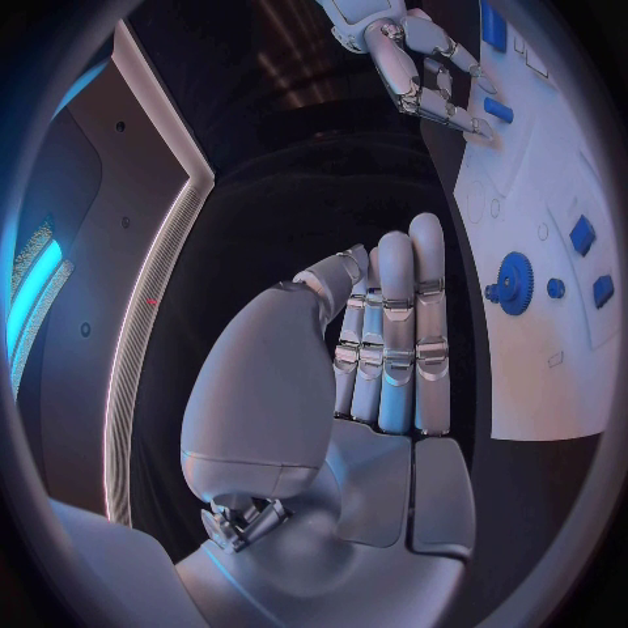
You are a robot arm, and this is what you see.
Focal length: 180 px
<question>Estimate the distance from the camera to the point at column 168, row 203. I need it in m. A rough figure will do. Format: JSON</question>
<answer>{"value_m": 1.01}</answer>
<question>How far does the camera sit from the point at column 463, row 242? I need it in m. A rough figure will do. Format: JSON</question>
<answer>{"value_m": 0.28}</answer>
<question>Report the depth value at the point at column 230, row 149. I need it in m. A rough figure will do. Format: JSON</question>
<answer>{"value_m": 1.22}</answer>
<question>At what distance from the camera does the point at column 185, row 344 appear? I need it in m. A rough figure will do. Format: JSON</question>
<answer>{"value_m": 0.74}</answer>
